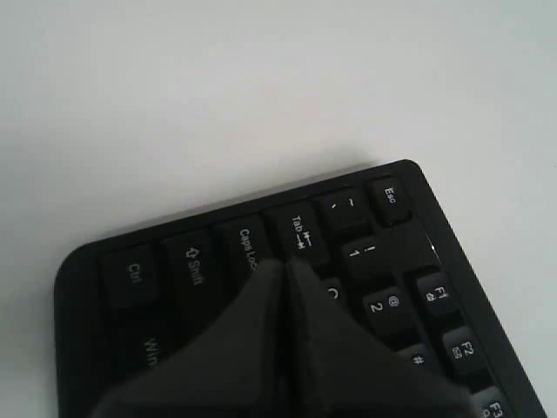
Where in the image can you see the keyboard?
(383, 262)

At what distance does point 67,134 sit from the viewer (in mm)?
172

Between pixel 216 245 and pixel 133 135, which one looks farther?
pixel 133 135

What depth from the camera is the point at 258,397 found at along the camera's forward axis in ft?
0.177

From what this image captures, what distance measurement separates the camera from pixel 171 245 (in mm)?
144

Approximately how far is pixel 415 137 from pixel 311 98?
5.1cm

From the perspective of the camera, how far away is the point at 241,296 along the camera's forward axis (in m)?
0.093

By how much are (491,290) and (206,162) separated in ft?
0.410

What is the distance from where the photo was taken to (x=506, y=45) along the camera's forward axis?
22.7 cm

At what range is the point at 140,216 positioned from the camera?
163 mm

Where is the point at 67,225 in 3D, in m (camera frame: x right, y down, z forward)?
(-0.077, 0.012, 0.157)

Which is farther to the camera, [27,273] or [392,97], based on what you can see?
[392,97]

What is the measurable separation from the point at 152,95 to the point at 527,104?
179 mm

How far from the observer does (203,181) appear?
0.565 feet

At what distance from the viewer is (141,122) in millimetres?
179

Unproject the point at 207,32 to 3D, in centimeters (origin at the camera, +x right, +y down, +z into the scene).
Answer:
(-3.3, -7.5, 20.3)

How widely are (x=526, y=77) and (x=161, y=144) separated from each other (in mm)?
183

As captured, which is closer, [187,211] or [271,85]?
[187,211]
